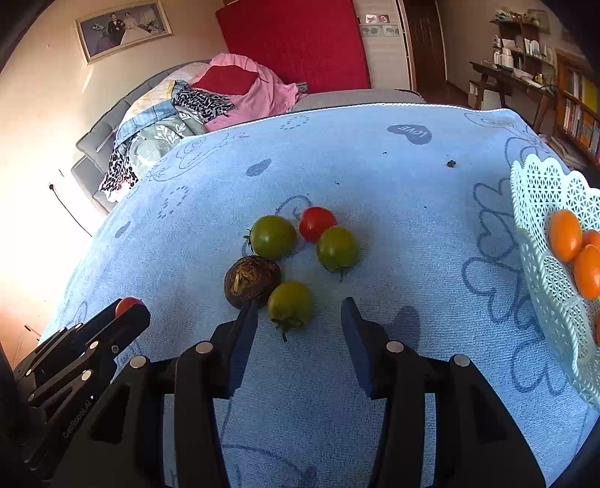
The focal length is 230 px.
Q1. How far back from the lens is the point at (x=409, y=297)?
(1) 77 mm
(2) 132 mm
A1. 2

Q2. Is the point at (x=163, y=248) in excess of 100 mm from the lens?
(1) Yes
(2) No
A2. 1

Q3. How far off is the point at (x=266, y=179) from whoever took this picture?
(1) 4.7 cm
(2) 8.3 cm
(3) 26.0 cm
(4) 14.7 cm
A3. 3

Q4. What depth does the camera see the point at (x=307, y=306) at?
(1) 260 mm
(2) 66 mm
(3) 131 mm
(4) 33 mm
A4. 3

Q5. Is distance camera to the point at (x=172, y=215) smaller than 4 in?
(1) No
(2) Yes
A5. 1

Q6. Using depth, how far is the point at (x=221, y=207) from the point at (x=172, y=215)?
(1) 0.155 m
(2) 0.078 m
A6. 2

